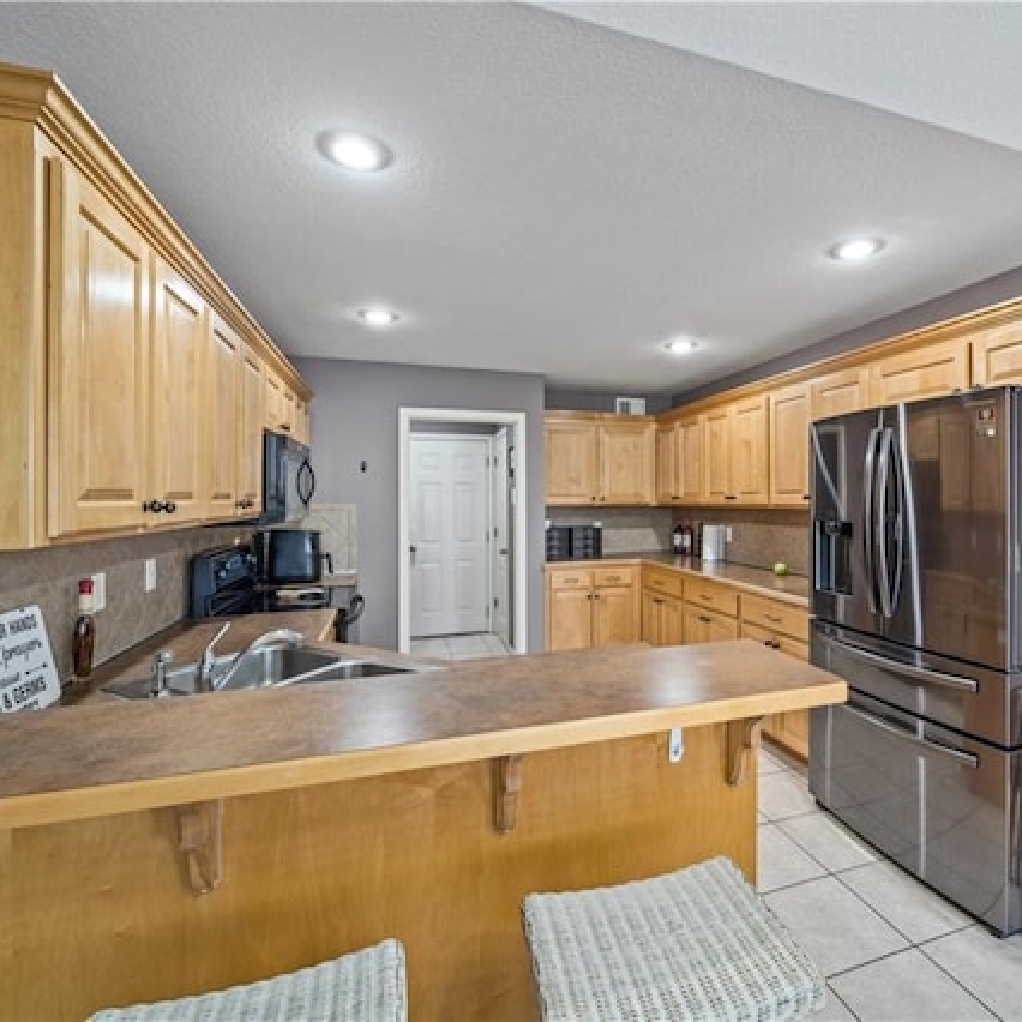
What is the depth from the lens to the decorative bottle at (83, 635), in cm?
179.7
